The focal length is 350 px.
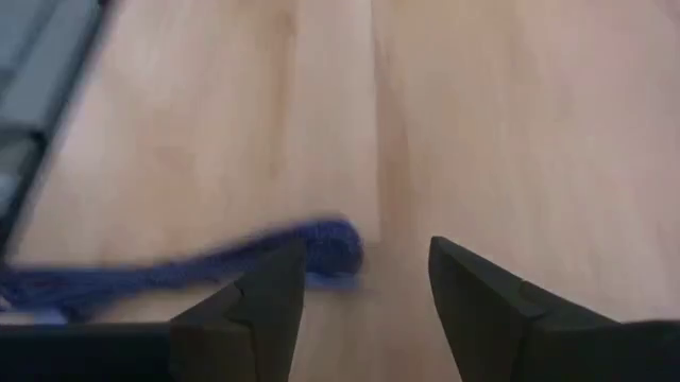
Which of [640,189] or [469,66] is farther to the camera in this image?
[469,66]

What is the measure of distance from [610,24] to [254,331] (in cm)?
20.4

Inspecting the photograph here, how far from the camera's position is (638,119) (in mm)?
138

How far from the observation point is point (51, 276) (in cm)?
15.9

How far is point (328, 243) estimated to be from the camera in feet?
0.442

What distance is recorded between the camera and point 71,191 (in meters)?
0.191

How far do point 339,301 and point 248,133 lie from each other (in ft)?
0.327

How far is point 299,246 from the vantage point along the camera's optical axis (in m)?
0.097

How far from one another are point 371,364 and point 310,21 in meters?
0.189

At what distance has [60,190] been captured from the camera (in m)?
0.193

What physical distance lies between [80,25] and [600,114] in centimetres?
34.8

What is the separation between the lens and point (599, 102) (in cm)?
14.5

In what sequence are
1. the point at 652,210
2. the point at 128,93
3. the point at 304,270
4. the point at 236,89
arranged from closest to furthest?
the point at 304,270, the point at 652,210, the point at 236,89, the point at 128,93

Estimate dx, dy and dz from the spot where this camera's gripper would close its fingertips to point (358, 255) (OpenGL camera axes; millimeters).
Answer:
(-2, -6, -26)

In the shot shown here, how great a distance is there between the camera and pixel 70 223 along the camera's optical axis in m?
0.181

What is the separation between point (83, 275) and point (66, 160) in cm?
8.6

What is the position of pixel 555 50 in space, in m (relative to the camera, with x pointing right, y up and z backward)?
(0.103, 0.068, -0.162)

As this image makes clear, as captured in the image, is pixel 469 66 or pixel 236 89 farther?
pixel 236 89

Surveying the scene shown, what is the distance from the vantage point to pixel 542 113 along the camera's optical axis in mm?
149

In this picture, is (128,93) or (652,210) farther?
(128,93)

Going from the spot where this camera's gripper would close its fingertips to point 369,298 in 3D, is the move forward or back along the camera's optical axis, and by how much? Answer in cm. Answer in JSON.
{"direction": "forward", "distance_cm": 2.1}

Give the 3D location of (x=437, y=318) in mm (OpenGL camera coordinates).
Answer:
(35, -45, -122)

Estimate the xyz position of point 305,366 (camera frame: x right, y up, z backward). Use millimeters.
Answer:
(-12, -63, -125)

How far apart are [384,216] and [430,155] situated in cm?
3.5

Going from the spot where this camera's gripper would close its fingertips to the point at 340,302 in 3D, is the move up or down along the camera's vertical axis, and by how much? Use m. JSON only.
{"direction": "down", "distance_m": 0.024}

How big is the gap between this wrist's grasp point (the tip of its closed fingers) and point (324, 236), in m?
0.031

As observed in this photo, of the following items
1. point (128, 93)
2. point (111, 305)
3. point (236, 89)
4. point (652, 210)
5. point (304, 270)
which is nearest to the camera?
point (304, 270)
